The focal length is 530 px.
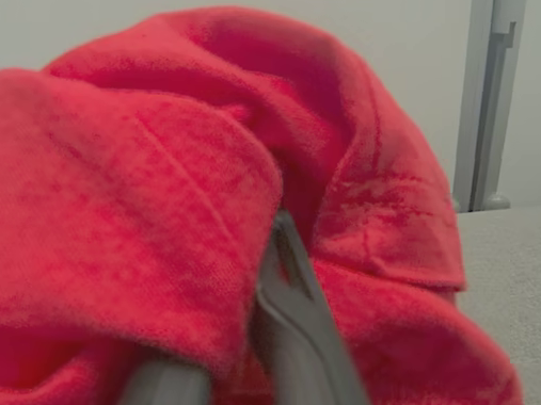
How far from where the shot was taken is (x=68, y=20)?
25.77 inches

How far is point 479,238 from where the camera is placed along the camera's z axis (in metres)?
0.47

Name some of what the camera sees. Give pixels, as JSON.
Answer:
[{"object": "cloth", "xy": [108, 198]}]

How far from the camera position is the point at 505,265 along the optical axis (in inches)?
17.06

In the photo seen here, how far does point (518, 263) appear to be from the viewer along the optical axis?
43.4 cm

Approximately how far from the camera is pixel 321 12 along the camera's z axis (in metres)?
0.68

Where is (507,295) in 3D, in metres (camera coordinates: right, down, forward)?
(0.168, 0.065, 0.398)

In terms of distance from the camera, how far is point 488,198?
82.6 cm

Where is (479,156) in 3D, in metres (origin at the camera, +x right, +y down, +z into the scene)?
(0.308, -0.071, 0.801)

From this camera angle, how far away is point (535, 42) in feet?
2.37

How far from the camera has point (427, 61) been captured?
0.73m
